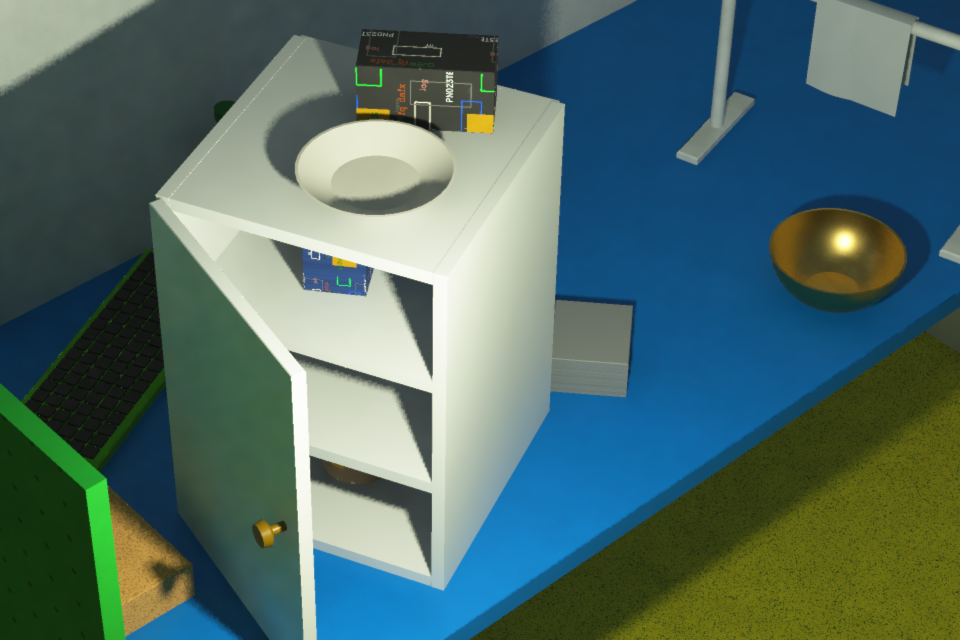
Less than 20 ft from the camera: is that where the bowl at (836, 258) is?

yep

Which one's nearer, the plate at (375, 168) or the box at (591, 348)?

the plate

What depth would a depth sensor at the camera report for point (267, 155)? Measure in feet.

around 7.5 ft

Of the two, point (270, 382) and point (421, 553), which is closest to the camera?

point (270, 382)

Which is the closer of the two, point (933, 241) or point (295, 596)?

point (295, 596)

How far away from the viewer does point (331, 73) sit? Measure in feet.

around 7.9 ft

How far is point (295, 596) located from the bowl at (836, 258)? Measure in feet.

around 3.0 ft

